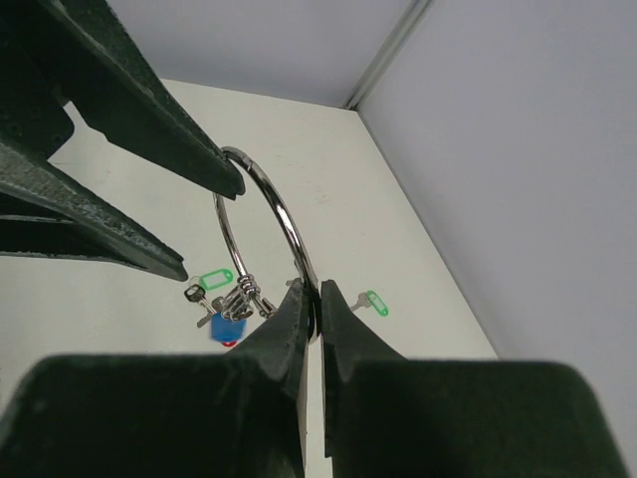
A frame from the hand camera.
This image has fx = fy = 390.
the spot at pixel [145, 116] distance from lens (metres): 0.129
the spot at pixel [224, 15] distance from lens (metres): 0.685
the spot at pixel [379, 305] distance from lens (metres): 0.630
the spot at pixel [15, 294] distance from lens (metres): 0.390
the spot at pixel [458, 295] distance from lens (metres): 0.749
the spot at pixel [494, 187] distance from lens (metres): 0.717
